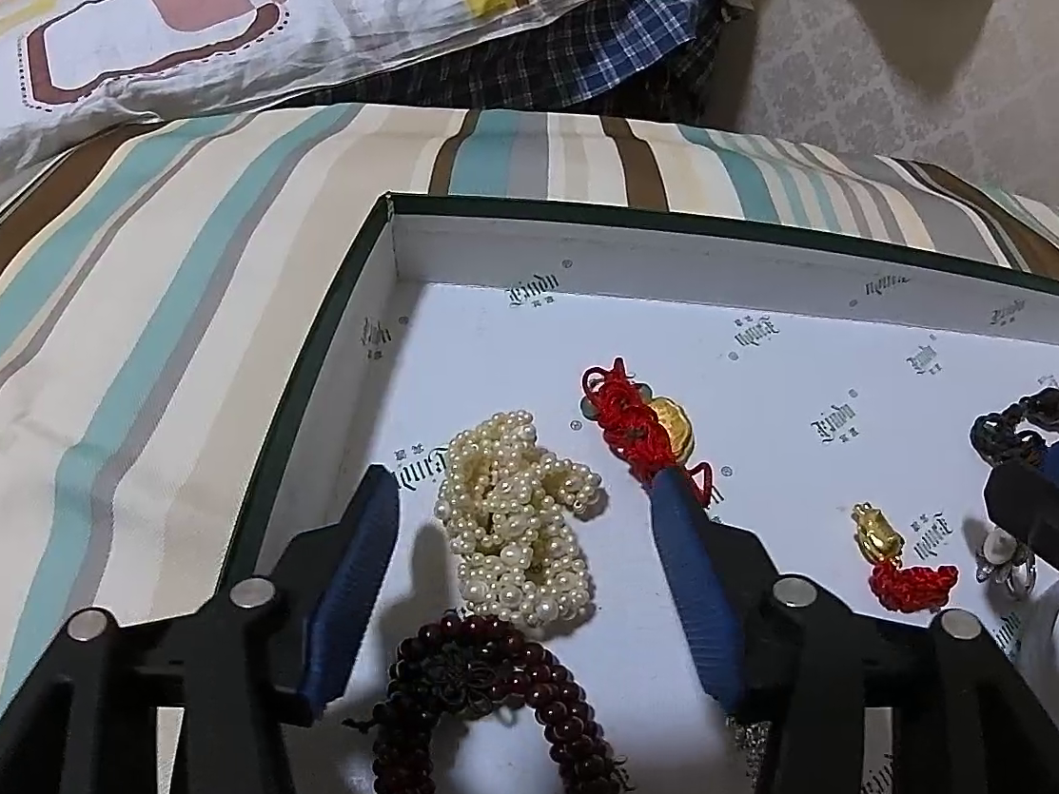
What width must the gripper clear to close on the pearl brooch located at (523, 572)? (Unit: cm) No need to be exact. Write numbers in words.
three centimetres
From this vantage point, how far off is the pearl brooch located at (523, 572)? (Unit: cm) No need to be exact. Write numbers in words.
twelve centimetres
